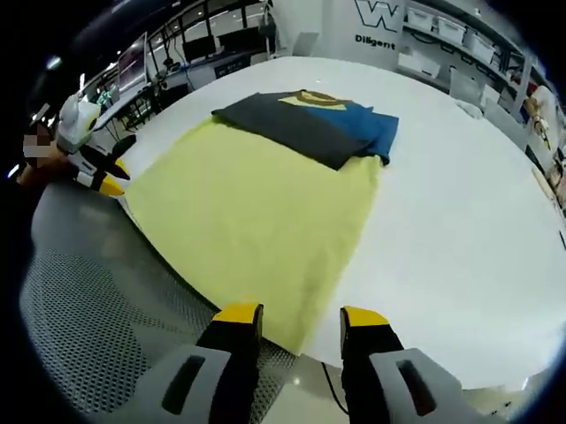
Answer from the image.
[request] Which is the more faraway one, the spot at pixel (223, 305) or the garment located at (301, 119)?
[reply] garment located at (301, 119)
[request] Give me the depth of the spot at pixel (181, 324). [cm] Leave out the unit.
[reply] 13.3
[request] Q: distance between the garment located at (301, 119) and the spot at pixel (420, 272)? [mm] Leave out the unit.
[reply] 291
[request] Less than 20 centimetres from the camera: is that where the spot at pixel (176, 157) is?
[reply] nope
